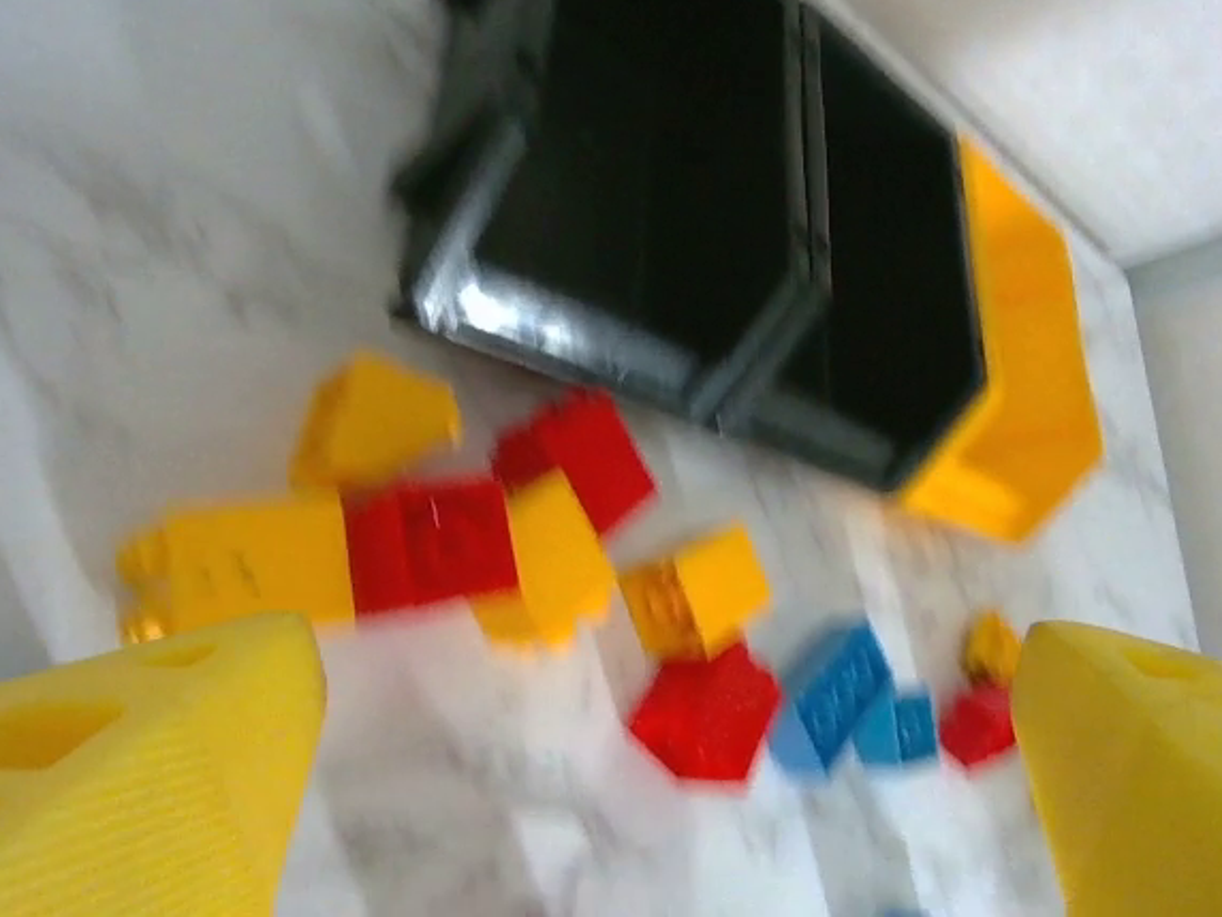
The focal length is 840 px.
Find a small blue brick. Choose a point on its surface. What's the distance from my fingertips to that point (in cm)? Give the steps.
Where the fingertips would meet: pixel (667, 661), depth ≈ 9.5 cm
Small blue brick: pixel (915, 725), depth ≈ 35.4 cm
Forward = object depth - fingertip depth = 35.4 - 9.5 = 25.9 cm
Right of the fingertips ≈ 10.8 cm
Down from the fingertips ≈ 10.9 cm
Total distance = √(forward² + right² + down²) = √(25.9² + 10.8² + 10.9²) = 30.1 cm
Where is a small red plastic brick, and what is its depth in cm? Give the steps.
Location: (580, 437)
Opposite edges: (540, 413), (609, 531)
Size in pixels = √((609 - 540)² + (531 - 413)²) = 137 px
Physical size ≈ 4.2 cm
Distance = focal length × physical size / size in pixels = 840 × 4.2 / 137 = 25.8 cm
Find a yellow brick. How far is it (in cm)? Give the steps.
Location: (379, 413)
Opposite edges: (306, 421), (458, 416)
Size in pixels = √((458 - 306)² + (421 - 416)²) = 152 px
Physical size ≈ 4.0 cm
Distance = focal length × physical size / size in pixels = 840 × 4.0 / 152 = 22.1 cm
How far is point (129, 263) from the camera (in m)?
0.21
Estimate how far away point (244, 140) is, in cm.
24.4
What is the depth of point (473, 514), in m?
0.21
